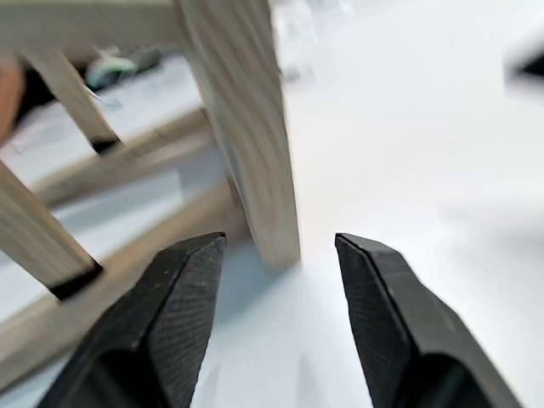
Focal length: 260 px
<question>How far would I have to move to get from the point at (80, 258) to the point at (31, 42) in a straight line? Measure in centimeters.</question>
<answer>About 9.4 centimeters, straight-line.</answer>
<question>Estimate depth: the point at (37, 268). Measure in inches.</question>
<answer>The depth is 4.5 inches.</answer>
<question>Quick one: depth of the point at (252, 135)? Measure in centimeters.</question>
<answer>It's about 8.9 centimeters away.</answer>
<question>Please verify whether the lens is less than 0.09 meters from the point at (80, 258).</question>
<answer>No.</answer>
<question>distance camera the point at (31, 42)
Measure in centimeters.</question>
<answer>That's 6.1 centimeters.</answer>
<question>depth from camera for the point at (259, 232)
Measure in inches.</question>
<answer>About 5.3 inches.</answer>
